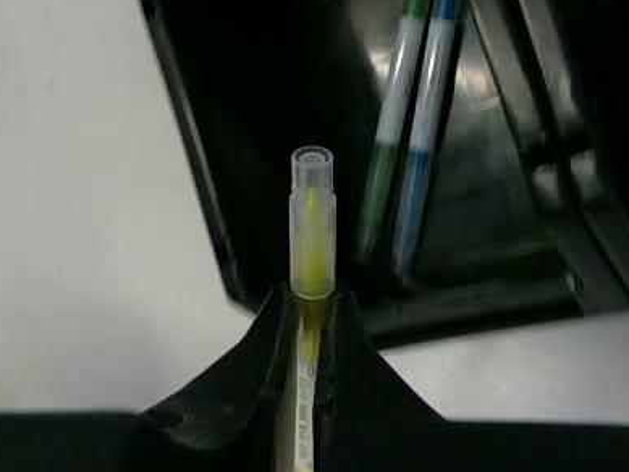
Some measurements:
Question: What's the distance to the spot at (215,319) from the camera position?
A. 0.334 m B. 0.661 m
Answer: A

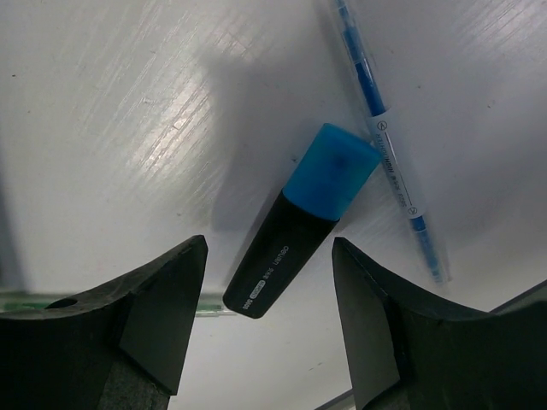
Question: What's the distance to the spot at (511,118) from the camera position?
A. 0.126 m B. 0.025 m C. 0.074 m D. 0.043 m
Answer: A

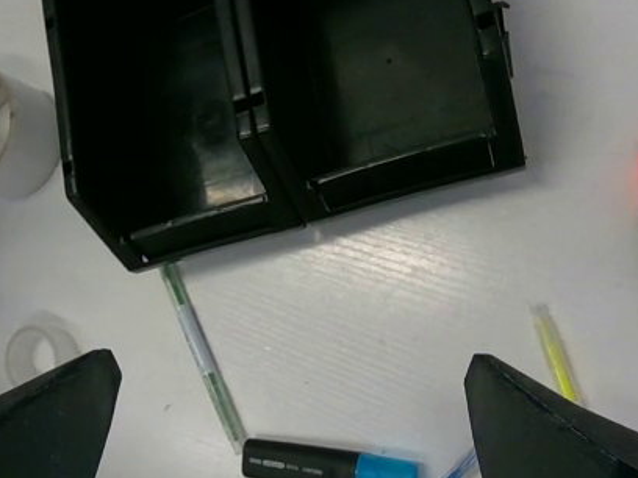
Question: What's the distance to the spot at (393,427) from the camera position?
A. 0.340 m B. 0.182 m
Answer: A

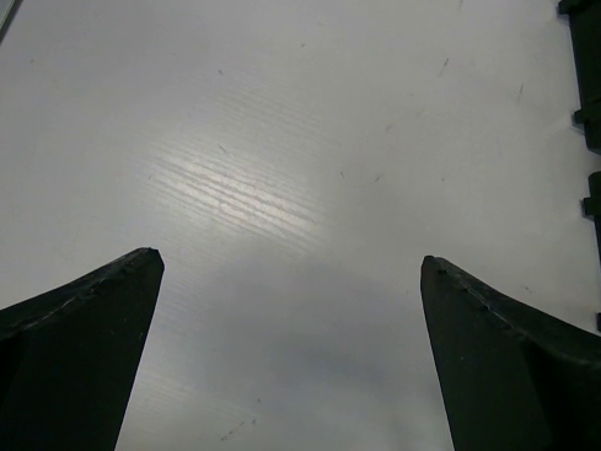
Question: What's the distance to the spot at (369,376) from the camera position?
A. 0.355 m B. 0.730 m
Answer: A

